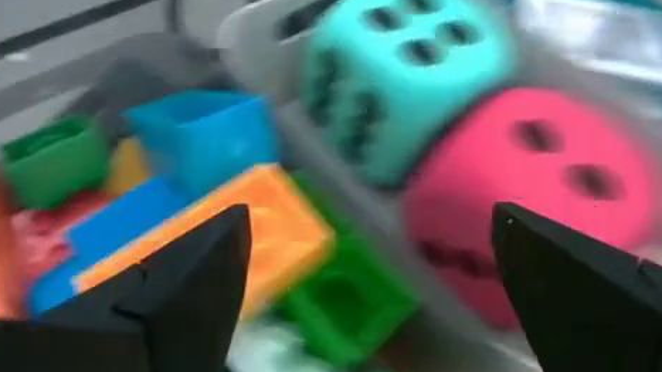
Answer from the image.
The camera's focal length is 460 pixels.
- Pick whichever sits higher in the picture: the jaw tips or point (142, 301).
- the jaw tips
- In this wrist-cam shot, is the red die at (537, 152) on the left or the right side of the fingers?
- right
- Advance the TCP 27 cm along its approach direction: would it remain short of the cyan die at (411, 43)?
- no
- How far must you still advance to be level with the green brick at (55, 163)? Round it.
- 5 cm
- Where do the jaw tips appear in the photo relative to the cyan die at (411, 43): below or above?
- below
